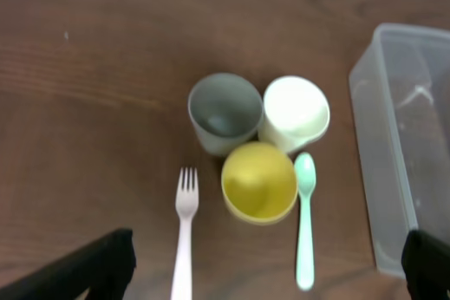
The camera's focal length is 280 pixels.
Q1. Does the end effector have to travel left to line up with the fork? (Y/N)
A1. Y

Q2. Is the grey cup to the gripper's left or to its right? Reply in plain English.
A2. Should be left.

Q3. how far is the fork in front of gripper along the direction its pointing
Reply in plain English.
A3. Looks like 21.0 cm.

